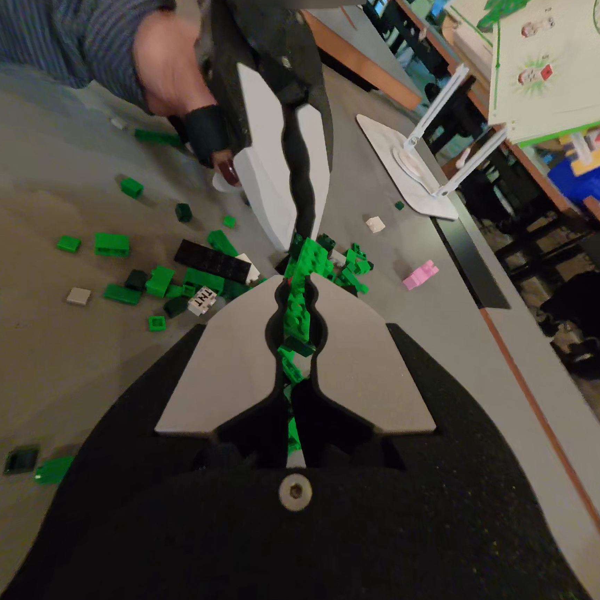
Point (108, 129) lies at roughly 20.5 centimeters from the camera.
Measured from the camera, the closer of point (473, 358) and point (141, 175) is point (141, 175).
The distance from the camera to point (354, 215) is 33.2 centimeters.
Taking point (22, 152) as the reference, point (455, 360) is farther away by 13.2 centimeters.
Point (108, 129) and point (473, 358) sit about 40.1 centimeters from each other.
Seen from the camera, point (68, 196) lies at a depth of 16.7 centimeters.
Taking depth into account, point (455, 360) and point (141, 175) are 33.1 centimeters apart.
